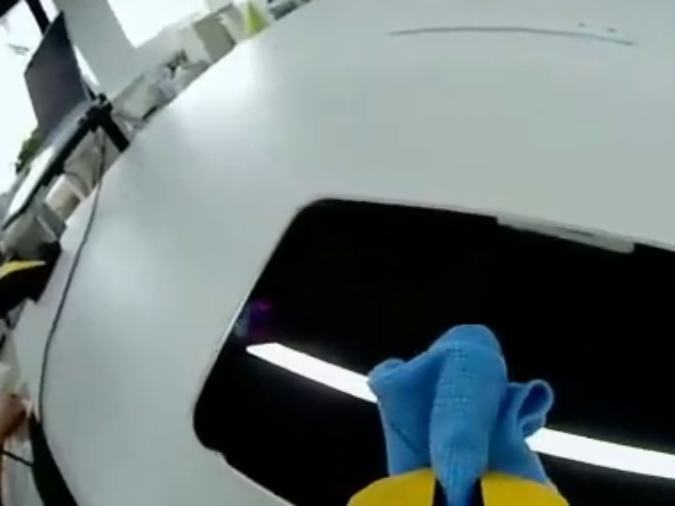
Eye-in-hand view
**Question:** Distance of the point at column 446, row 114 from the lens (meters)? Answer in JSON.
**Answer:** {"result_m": 0.255}

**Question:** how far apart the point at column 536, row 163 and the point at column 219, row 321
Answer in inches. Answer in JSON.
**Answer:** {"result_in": 8.2}

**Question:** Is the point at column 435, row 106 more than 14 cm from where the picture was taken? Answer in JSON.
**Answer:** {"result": true}

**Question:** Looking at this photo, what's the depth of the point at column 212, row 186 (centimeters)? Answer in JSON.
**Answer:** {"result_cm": 32.5}

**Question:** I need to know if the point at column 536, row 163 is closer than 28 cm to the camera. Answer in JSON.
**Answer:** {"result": true}

